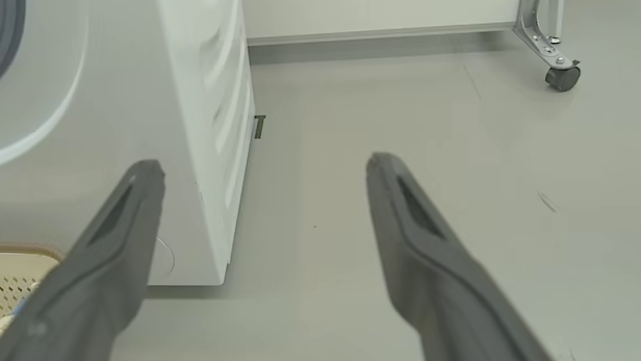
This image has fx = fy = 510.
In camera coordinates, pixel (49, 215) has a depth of 0.573 meters.
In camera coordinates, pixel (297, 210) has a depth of 0.799 meters.
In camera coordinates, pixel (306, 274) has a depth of 0.706 meters.
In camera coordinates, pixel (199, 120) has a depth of 0.539 meters.
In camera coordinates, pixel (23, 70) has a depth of 0.470 meters.
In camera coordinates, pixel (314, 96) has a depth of 1.059 meters.
